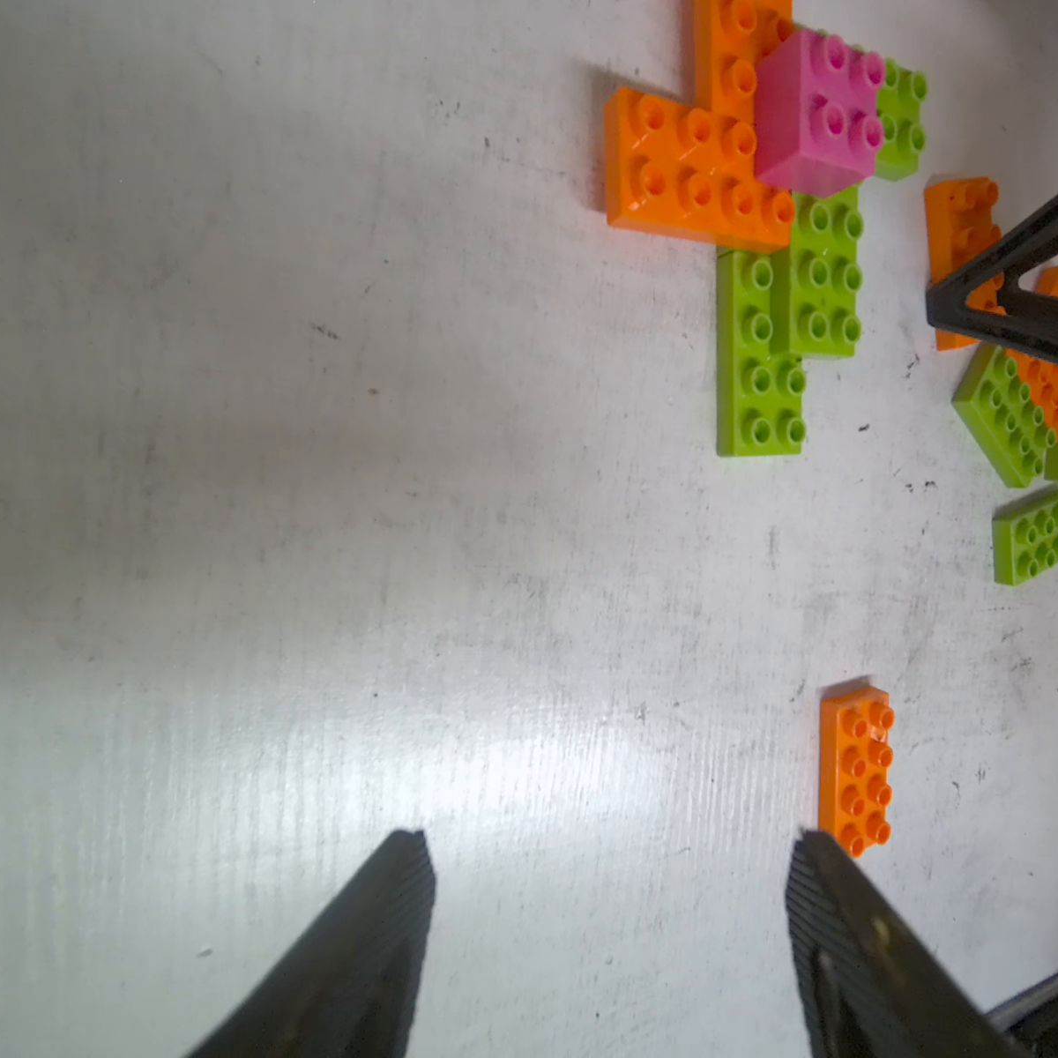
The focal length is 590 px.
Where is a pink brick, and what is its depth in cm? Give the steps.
Pixel: (819, 110)
Edge pixels: (754, 113), (877, 114)
Apparent span = √((877 − 754)² + (114 − 113)²) = 123 px
Real span ≈ 3.5 cm
Depth = focal length × real span / apparent span = 590 × 3.5 / 123 = 16.8 cm
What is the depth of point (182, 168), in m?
0.133
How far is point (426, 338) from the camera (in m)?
0.160
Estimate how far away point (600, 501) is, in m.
0.190
